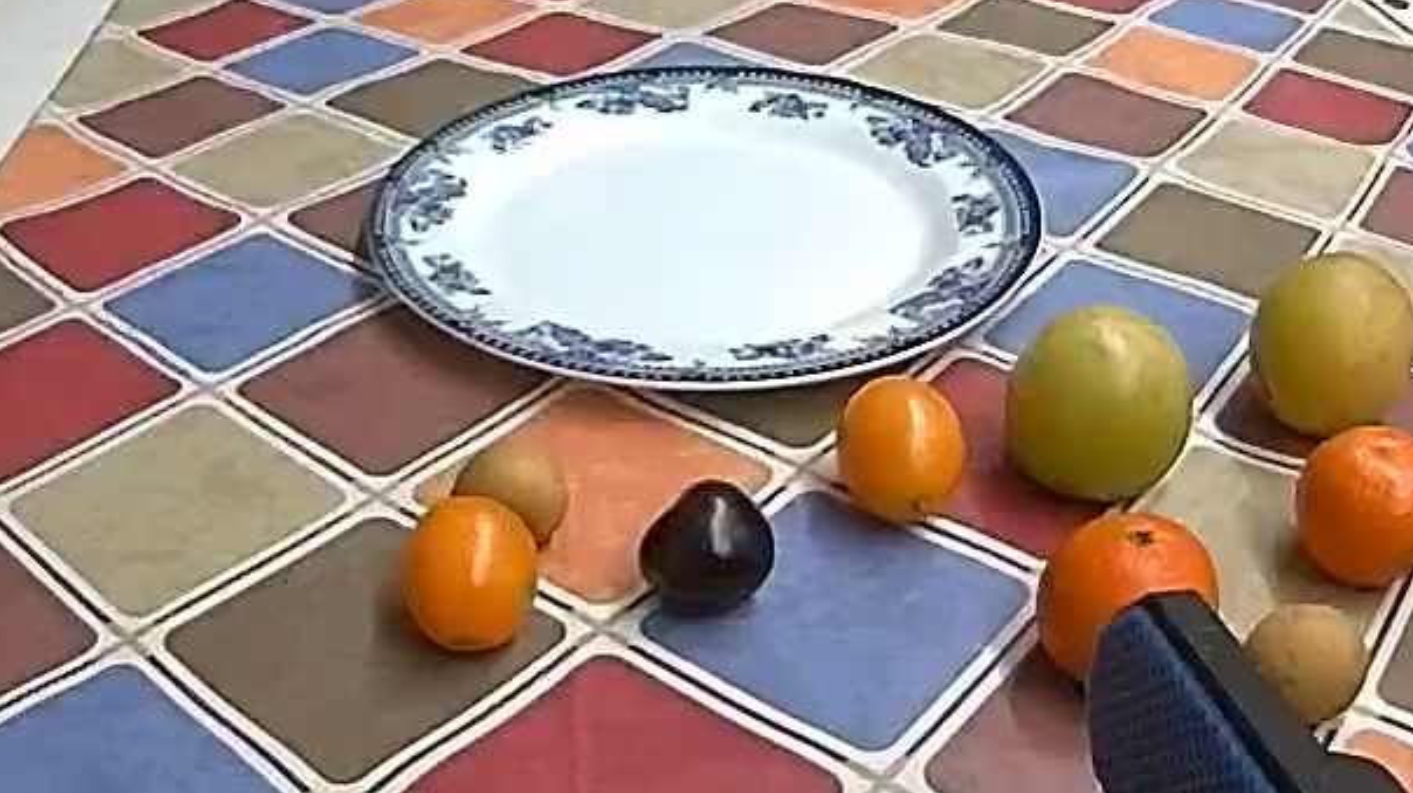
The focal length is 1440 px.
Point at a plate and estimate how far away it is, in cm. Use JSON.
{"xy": [714, 223], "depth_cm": 47.9}
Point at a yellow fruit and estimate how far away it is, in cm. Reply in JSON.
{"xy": [1336, 331], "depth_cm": 32.7}
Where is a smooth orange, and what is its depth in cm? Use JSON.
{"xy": [1362, 499], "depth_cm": 28.1}
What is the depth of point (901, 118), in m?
0.518
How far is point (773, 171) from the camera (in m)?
0.508
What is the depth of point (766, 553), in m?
0.311
